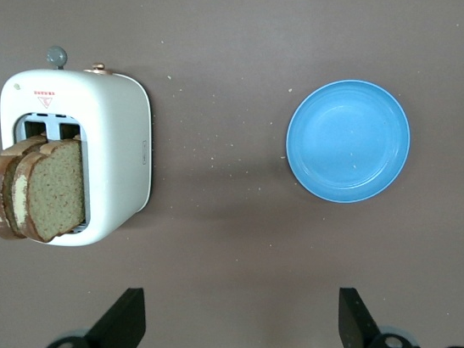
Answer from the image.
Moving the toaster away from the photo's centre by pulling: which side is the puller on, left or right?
Left.

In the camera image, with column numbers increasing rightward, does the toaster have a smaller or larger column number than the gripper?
Smaller.

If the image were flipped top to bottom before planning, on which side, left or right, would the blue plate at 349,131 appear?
Right.

